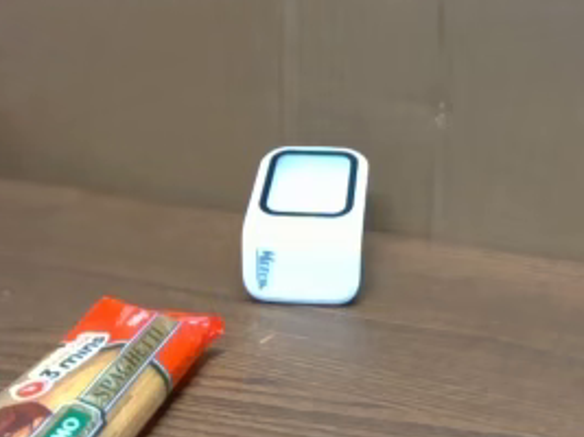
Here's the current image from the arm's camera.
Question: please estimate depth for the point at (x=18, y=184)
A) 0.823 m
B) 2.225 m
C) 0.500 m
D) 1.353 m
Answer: A

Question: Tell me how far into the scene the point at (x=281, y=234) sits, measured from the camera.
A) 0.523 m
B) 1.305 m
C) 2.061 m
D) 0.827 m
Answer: A

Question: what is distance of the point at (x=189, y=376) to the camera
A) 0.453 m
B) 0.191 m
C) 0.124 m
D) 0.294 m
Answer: A

